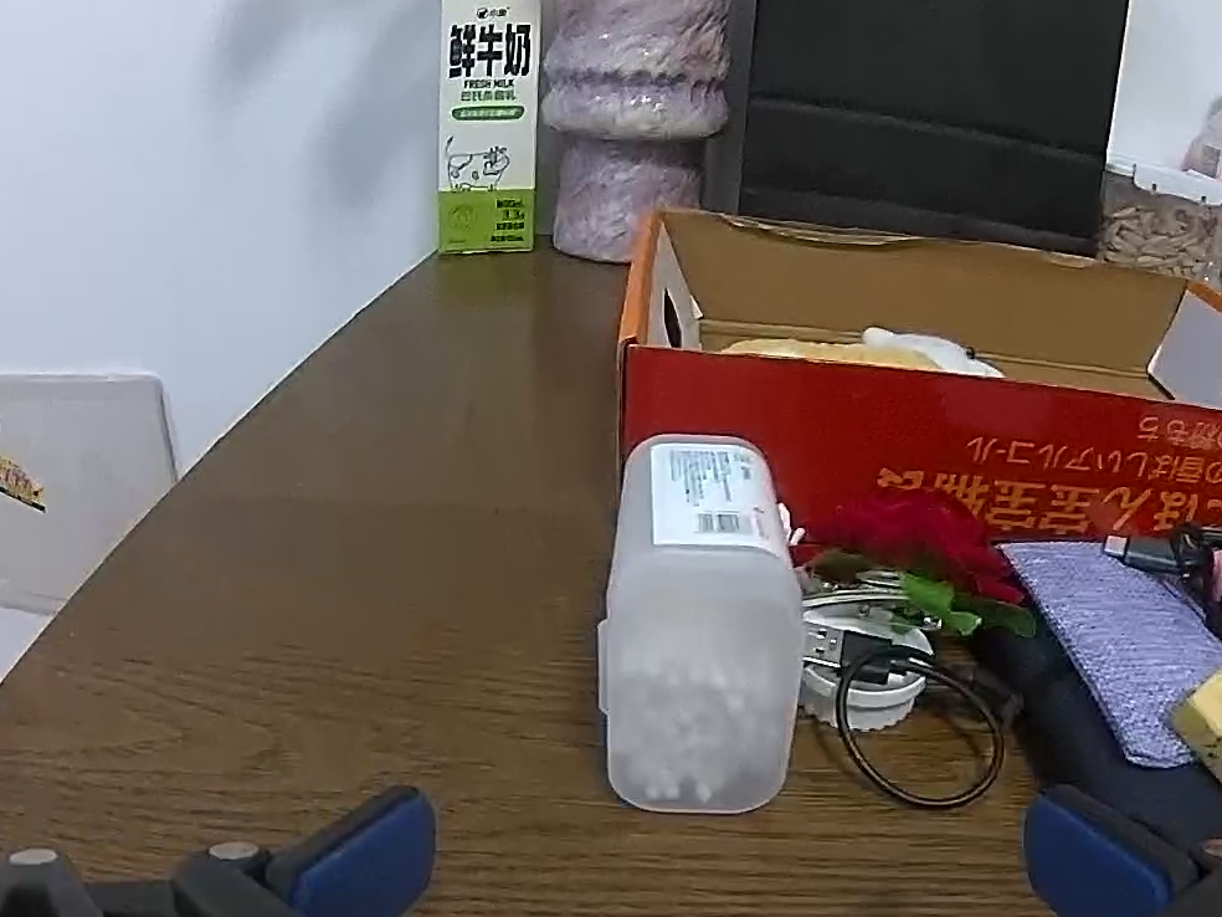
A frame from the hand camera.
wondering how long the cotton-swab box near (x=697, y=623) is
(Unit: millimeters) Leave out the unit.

98

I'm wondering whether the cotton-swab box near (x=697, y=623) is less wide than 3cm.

no

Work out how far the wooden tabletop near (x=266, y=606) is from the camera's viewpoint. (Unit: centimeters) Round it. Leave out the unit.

28

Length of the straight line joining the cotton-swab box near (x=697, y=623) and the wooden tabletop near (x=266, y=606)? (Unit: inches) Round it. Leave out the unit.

7

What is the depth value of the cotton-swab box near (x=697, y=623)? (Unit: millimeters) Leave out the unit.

199

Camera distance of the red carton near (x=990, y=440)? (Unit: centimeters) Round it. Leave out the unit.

31

